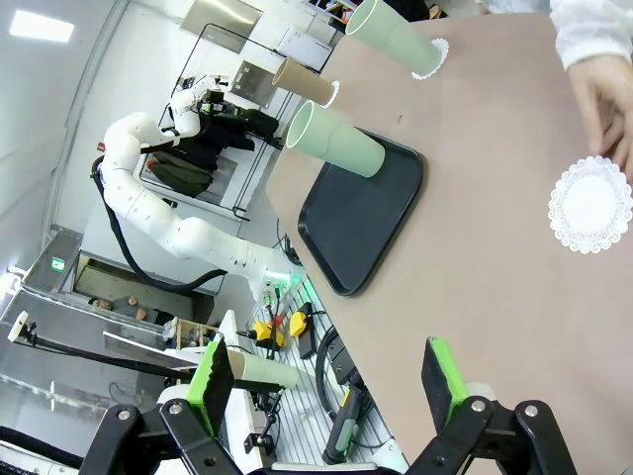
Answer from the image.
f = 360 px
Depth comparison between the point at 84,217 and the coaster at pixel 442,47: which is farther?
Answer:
The point at 84,217.
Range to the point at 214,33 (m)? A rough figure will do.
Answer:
About 3.45 m.
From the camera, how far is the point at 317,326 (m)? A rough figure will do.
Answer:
About 0.92 m.
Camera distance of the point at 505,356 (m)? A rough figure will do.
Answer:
About 0.31 m.
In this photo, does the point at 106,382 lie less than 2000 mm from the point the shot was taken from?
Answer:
No.
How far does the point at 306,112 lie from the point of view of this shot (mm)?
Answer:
About 586 mm.
